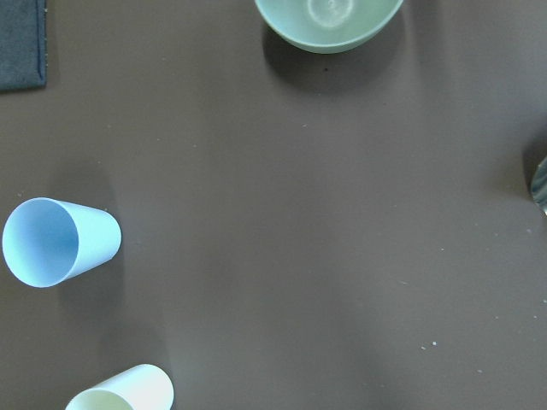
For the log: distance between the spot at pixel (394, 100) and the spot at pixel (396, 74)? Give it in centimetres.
2.3 cm.

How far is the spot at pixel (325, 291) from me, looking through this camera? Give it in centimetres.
36.6 cm.

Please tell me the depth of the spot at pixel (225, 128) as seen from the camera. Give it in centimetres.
38.3 cm.

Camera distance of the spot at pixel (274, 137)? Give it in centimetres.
37.6 cm.

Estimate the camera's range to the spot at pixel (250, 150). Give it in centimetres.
37.9 cm.

